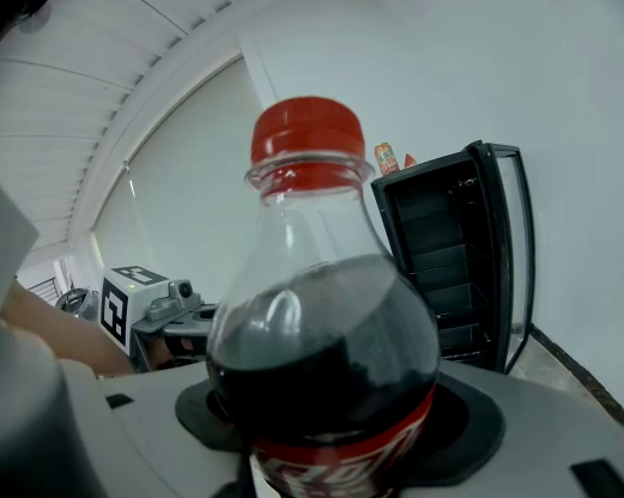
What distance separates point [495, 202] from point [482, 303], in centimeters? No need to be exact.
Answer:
50 cm
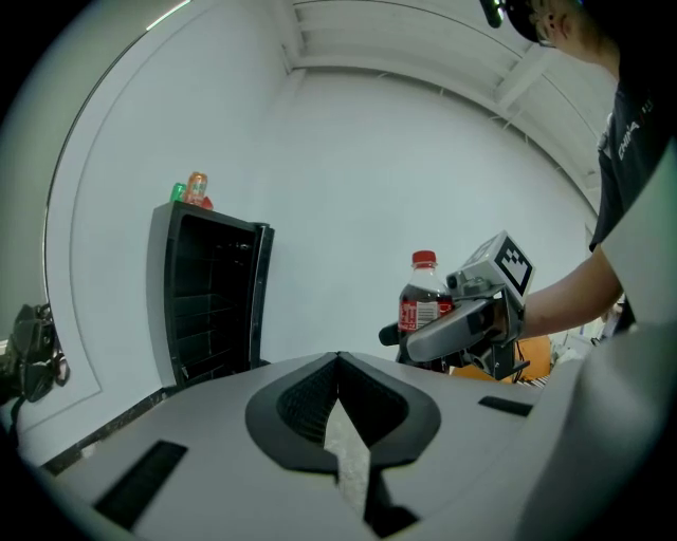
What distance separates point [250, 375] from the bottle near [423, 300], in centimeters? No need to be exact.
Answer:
16 cm
